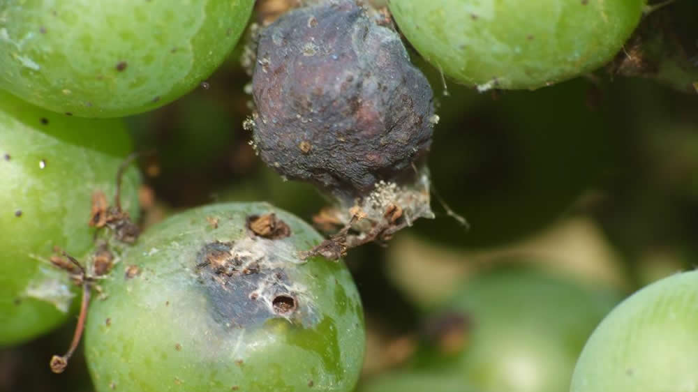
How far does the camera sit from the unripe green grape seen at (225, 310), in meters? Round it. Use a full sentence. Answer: From the viewpoint of this photo, the unripe green grape seen at (225, 310) is 0.07 meters away.
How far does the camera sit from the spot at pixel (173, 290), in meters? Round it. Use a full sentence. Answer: From the viewpoint of this photo, the spot at pixel (173, 290) is 0.07 meters away.
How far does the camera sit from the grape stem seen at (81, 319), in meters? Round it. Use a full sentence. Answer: From the viewpoint of this photo, the grape stem seen at (81, 319) is 0.07 meters away.
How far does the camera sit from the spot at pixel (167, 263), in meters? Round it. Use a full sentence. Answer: From the viewpoint of this photo, the spot at pixel (167, 263) is 0.07 meters away.
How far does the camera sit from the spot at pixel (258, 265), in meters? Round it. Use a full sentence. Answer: From the viewpoint of this photo, the spot at pixel (258, 265) is 0.07 meters away.
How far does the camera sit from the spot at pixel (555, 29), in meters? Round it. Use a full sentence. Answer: From the viewpoint of this photo, the spot at pixel (555, 29) is 0.07 meters away.
